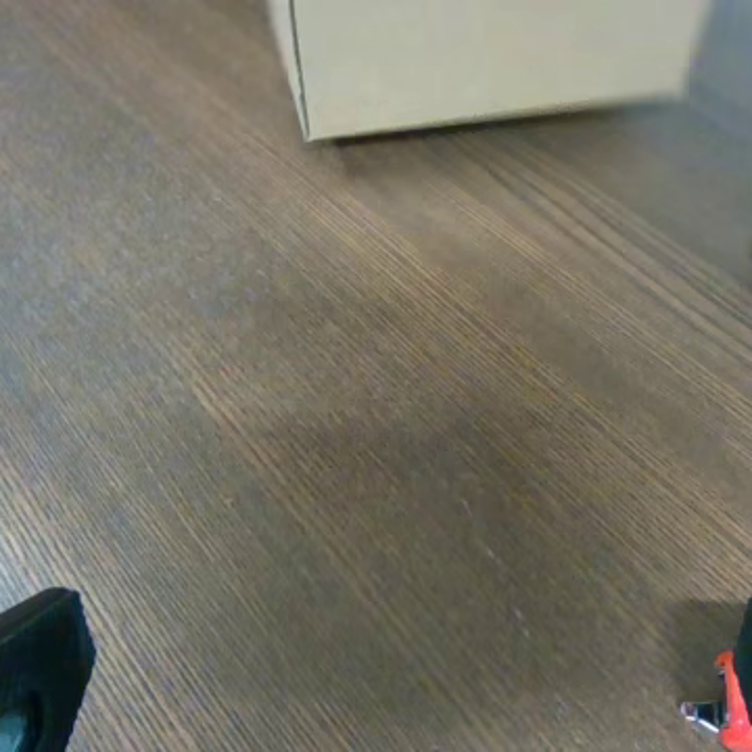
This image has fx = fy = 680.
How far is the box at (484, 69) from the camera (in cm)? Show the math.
Physical size: about 18.8 cm
Opposite edges: (289, 69), (688, 69)
Apparent size = 688 - 289 = 399 px
Distance = focal length * physical size / apparent size = 680 * 18.8 / 399 = 32.0 cm
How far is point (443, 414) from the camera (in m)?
0.247
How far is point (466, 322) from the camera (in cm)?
27.4
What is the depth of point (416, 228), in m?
0.305
